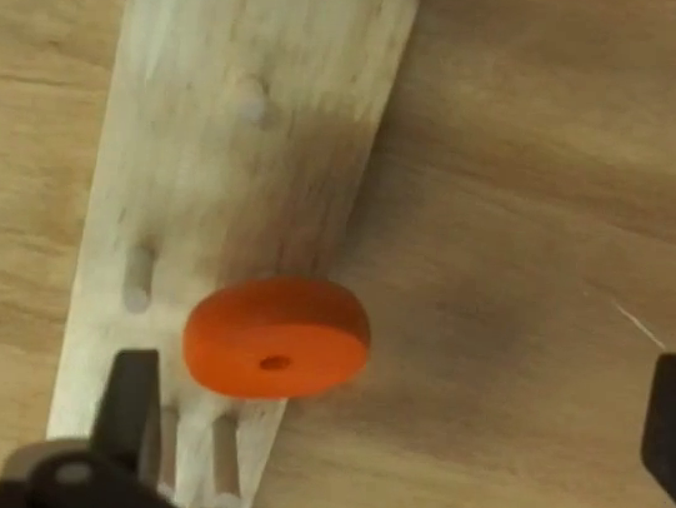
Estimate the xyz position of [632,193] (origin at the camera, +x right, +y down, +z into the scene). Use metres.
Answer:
(0.066, -0.014, 0.216)

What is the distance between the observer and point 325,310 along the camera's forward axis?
173 millimetres

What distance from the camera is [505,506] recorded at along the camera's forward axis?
255mm

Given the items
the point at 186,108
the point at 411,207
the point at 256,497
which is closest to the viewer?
the point at 186,108

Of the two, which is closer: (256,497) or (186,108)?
(186,108)

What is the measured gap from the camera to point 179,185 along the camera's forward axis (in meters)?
0.187

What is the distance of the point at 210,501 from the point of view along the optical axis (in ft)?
0.703

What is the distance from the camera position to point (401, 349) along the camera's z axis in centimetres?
22.7

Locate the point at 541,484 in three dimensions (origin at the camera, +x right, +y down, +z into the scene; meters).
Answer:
(0.054, 0.062, 0.253)

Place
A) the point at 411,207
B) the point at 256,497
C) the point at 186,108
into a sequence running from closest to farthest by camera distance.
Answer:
1. the point at 186,108
2. the point at 411,207
3. the point at 256,497

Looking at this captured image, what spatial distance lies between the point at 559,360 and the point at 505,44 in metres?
0.083

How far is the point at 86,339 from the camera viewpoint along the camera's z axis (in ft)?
0.656

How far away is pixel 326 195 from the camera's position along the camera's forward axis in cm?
19.2

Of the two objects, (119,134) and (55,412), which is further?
(55,412)

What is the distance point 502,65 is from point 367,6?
3.7cm

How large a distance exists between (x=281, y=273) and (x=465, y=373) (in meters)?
0.061

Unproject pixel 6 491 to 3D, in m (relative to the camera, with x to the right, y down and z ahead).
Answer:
(-0.043, 0.030, 0.113)

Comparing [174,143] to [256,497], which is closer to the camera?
[174,143]

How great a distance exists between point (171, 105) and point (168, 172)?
0.014 m

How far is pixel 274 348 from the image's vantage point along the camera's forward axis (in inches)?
6.86

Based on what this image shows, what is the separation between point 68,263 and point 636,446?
156 mm

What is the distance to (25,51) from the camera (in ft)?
0.589
